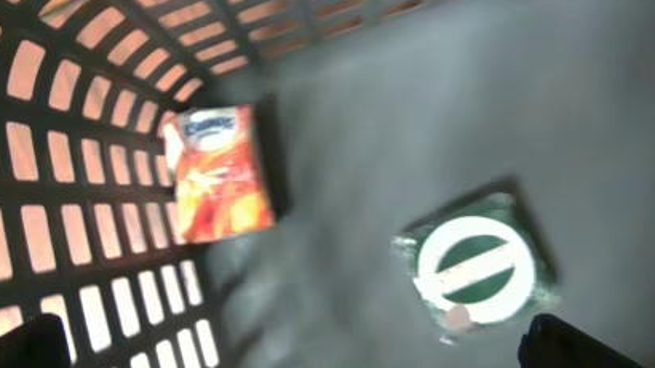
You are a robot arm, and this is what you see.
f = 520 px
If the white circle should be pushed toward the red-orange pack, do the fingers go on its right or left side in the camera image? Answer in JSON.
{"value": "right"}
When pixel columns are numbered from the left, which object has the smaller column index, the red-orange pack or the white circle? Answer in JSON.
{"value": "the red-orange pack"}
